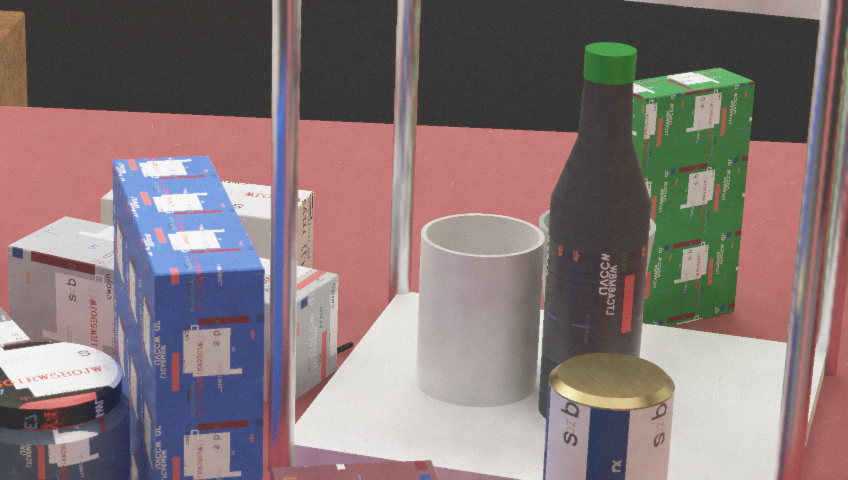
Is the box seen at <693, 189> further away from the camera than pixel <821, 66>?
yep
pixel <675, 230> further from lens than the bottle seen at <597, 225>
yep
What is the depth value of the mug seen at <479, 309> in cm?
about 133 centimeters
What's the distance from my viewpoint to pixel <748, 359> in cm?
about 144 centimeters
how far away is pixel <186, 111> from the camera in this shot
I need it in cm.
about 411 centimeters
depth from camera for pixel <127, 384>
I need it in cm.
about 119 centimeters
